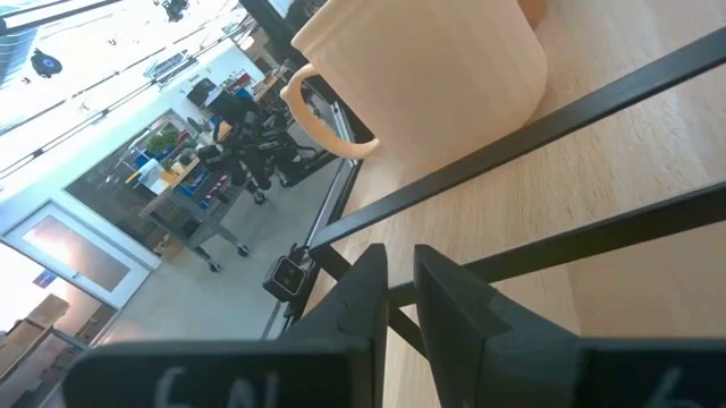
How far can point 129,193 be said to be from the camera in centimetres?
417.8

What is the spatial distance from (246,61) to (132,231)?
249.8 cm

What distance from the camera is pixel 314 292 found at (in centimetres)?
50.6

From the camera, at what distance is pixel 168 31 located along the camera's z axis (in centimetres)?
435.6

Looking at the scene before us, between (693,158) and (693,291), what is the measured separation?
0.110 meters

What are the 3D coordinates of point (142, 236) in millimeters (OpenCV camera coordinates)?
(-2544, 353, 4238)

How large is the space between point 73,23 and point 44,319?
3.084 m

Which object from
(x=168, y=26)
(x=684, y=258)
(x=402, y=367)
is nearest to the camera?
(x=684, y=258)

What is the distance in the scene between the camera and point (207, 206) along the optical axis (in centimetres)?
386.2

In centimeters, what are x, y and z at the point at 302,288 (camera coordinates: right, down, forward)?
(-8.5, 11.5, 51.6)

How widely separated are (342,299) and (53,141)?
5.044 metres

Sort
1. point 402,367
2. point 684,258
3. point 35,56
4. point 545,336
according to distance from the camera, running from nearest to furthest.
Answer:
point 545,336 < point 684,258 < point 402,367 < point 35,56

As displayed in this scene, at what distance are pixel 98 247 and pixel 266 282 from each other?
177.58 inches

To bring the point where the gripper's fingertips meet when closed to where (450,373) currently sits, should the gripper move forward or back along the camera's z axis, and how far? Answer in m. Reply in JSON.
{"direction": "back", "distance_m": 0.034}

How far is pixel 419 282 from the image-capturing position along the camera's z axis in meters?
0.097

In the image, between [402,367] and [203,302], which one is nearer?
[402,367]

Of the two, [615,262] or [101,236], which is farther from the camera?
[101,236]

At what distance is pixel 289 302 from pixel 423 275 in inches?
17.00

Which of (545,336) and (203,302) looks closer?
(545,336)

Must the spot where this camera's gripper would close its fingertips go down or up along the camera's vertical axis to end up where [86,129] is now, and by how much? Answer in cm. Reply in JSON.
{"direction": "up", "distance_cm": 84.8}

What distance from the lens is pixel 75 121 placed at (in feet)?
13.028

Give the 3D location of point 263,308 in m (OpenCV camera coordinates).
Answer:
(-0.691, 0.714, 2.561)

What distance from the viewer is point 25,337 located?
3.227 metres

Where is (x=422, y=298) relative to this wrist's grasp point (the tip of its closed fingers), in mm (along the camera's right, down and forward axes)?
(4, 5, -16)

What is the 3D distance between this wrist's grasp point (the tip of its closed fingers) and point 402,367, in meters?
0.231

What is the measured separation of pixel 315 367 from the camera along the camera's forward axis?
36mm

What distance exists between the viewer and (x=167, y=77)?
4.353m
